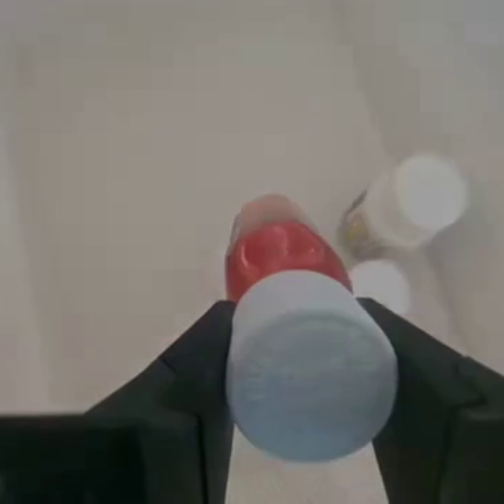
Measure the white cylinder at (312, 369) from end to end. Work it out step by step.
Physical size ~ 3.4 cm
Edge pixels: (312, 272), (312, 459)
Size in pixels = 459 - 272 = 187 px
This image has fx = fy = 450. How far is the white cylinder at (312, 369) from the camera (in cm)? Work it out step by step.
Depth = focal length * physical size / size in pixels = 450 * 3.4 / 187 = 8.2 cm
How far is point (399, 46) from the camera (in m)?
0.368
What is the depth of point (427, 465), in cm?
6.8
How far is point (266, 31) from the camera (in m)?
0.363
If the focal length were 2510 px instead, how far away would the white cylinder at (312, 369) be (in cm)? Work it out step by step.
Depth = focal length * physical size / size in pixels = 2510 * 3.4 / 187 = 45.6 cm
